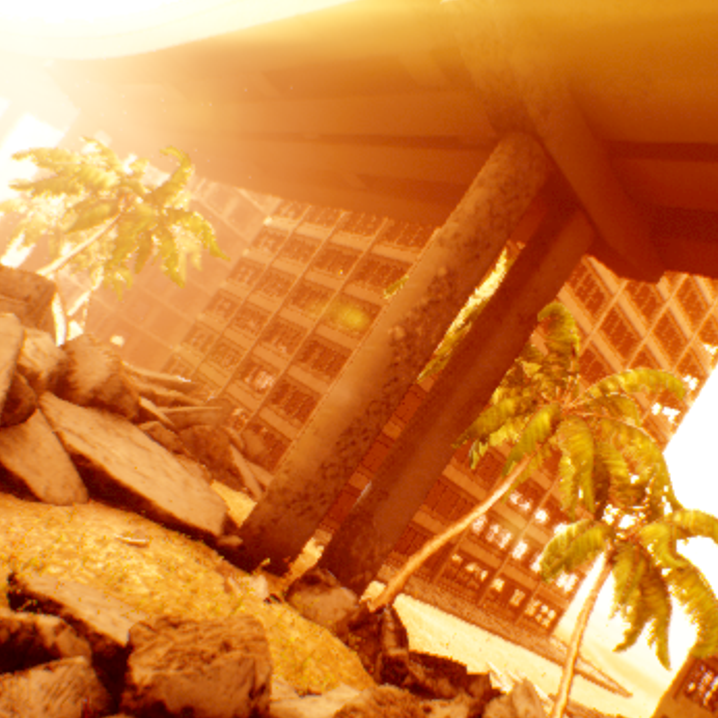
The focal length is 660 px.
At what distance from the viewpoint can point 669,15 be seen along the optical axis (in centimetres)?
1376

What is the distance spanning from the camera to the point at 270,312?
151 ft

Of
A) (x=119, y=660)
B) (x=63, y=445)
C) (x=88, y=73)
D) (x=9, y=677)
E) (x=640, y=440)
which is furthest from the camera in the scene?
(x=88, y=73)

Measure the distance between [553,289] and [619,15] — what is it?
24.8 ft

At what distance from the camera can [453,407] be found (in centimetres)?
1898

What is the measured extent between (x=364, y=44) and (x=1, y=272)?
13.1 meters

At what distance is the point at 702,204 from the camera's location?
18.2 metres

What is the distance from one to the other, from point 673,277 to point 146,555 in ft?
146

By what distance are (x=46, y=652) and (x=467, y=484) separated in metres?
32.4

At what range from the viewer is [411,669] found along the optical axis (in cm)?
1310

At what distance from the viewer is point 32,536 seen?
10799 millimetres

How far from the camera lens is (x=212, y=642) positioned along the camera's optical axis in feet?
21.2

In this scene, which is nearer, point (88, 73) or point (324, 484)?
point (324, 484)

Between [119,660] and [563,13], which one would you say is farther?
[563,13]

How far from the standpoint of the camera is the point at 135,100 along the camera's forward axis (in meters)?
48.4

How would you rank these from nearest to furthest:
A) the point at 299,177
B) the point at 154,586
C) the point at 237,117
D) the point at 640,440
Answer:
the point at 154,586 → the point at 640,440 → the point at 237,117 → the point at 299,177

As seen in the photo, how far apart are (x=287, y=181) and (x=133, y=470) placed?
3021 centimetres

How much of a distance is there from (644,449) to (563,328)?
4246 mm

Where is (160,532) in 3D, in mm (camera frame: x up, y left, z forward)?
(-3686, 4077, 14145)

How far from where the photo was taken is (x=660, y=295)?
42699mm

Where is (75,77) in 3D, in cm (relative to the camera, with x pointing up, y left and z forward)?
(2029, 2035, 5276)

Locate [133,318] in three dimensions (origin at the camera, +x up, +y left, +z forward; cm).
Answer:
(331, 1976, 6223)
